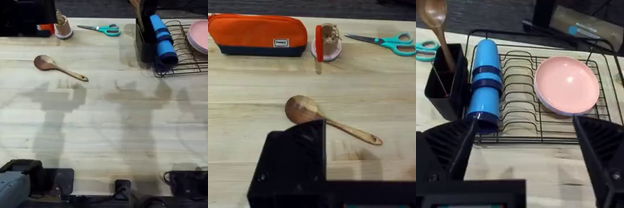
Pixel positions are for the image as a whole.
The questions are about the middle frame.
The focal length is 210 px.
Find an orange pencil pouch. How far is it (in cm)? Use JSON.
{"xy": [256, 34], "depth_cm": 50.0}
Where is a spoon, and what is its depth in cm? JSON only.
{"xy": [331, 122], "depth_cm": 49.8}
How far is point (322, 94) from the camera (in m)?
0.53
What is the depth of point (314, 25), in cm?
60.7
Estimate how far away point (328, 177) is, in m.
0.46
